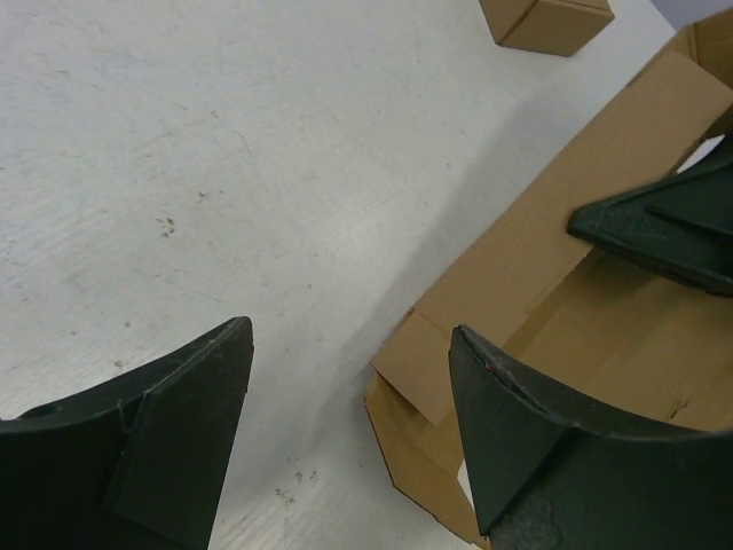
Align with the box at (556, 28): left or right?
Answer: Right, that's it.
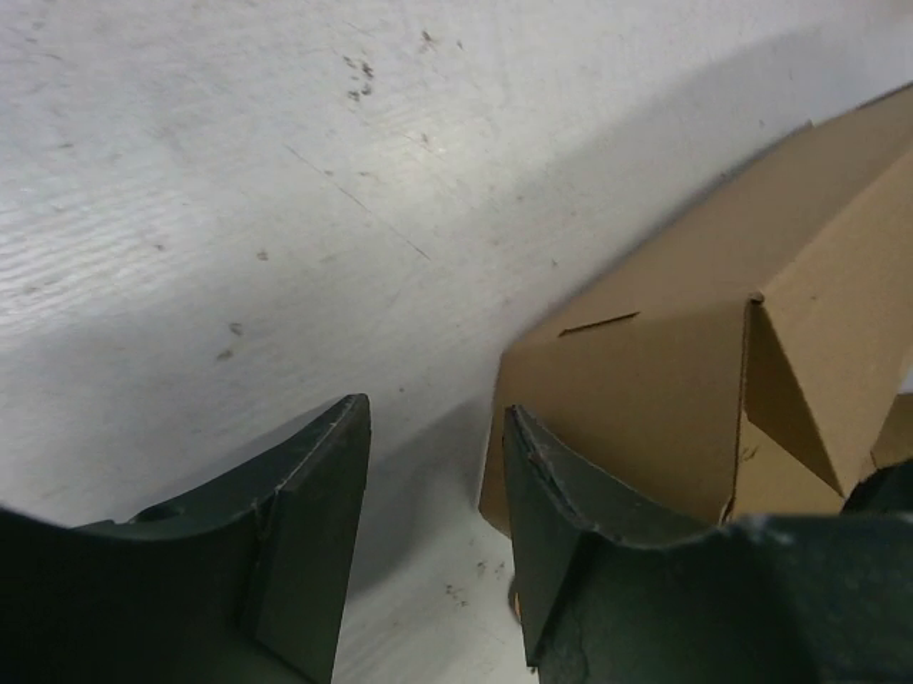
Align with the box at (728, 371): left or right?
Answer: Right, that's it.
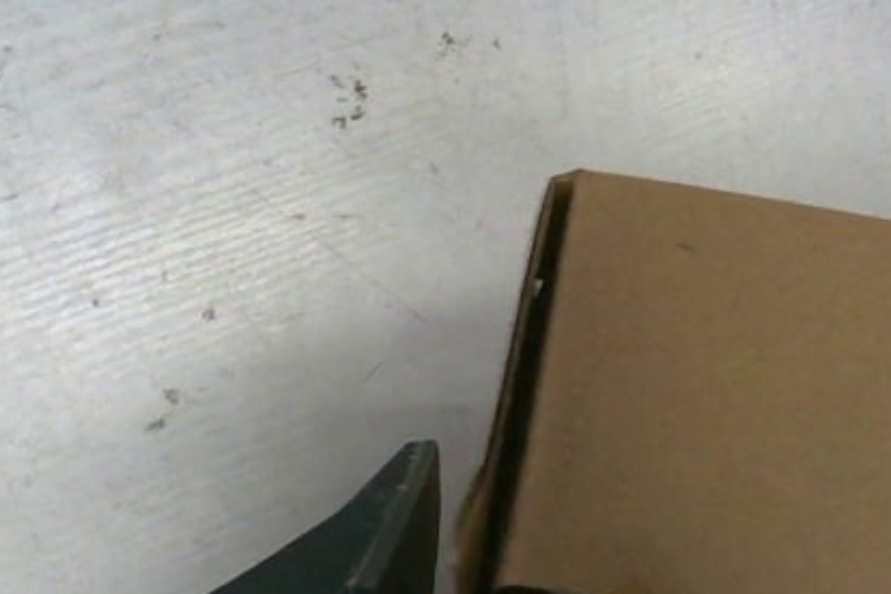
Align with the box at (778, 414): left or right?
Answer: Right, that's it.
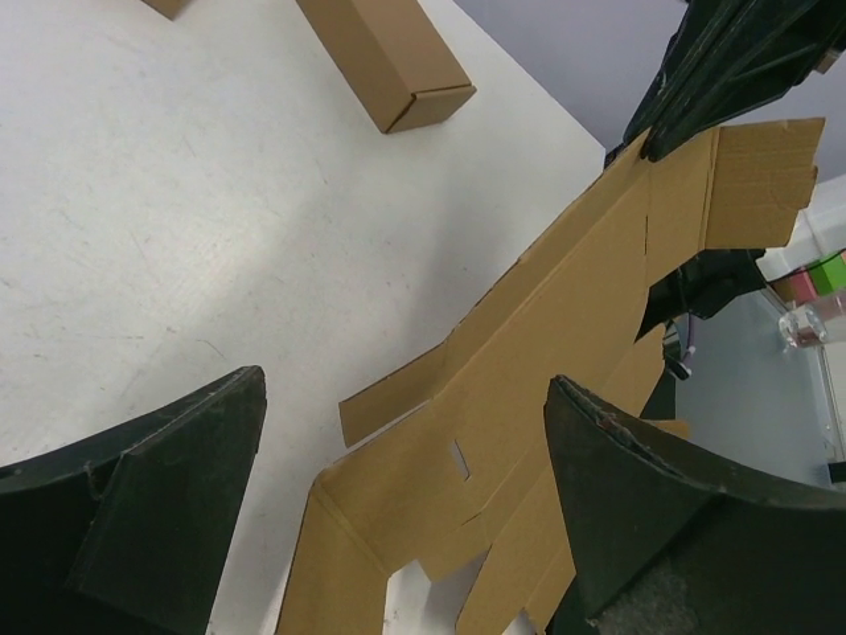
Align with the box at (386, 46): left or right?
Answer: Left, that's it.
